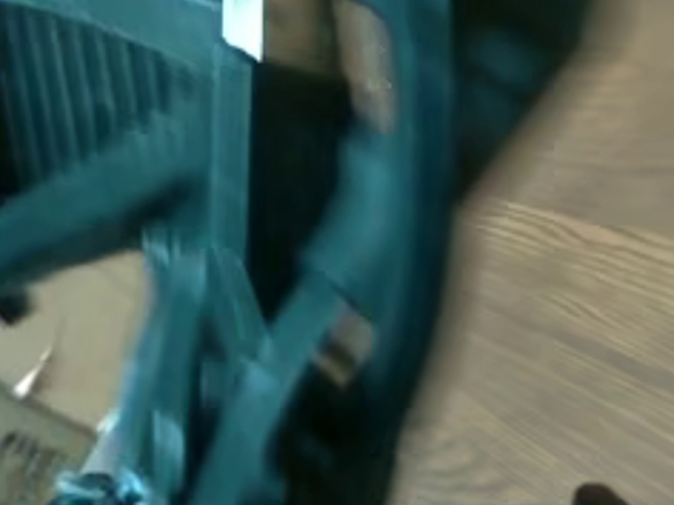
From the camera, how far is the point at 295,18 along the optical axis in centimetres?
11.5

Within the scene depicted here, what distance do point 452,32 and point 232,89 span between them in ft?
0.10

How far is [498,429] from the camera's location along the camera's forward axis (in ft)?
1.83

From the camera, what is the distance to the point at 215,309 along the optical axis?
0.12 meters

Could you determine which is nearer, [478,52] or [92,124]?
[478,52]

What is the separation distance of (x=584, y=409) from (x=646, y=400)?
0.131 feet

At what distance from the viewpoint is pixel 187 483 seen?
118mm

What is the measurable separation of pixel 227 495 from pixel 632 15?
0.64 meters

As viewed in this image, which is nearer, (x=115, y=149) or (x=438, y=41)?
(x=438, y=41)

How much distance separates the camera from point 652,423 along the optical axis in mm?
474

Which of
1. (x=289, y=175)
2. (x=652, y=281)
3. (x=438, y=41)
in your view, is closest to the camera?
(x=438, y=41)

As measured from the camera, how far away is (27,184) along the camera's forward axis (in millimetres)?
148

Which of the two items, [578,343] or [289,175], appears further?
[578,343]

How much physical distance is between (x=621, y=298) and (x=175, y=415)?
45.6cm

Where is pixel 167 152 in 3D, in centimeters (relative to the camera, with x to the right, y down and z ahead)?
(-2.3, -1.4, 12.9)

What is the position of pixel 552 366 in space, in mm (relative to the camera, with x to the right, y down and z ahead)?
(128, 67, 551)

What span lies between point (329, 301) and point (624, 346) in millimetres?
434

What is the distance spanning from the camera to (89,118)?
0.14m

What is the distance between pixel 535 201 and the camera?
646 mm

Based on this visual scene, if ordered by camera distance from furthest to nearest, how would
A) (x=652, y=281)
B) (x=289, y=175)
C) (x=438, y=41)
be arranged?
(x=652, y=281) > (x=289, y=175) > (x=438, y=41)

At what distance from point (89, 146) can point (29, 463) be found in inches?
118.53

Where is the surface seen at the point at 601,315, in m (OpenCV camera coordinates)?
(0.154, 0.036, 0.540)

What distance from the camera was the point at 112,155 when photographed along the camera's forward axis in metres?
0.14
